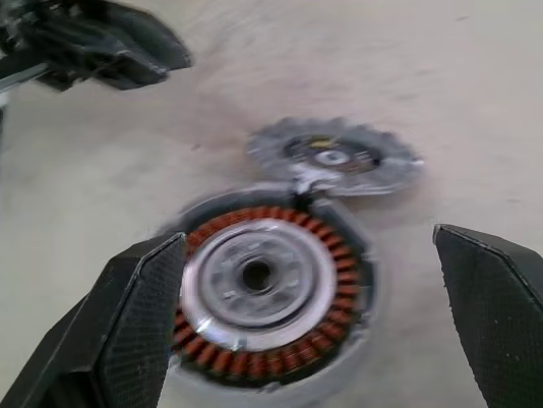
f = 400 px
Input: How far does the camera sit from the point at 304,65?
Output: 0.301 metres
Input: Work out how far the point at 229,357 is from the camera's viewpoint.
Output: 0.130 metres
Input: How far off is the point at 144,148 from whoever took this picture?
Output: 0.247 metres
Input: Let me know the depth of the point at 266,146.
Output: 0.214 metres
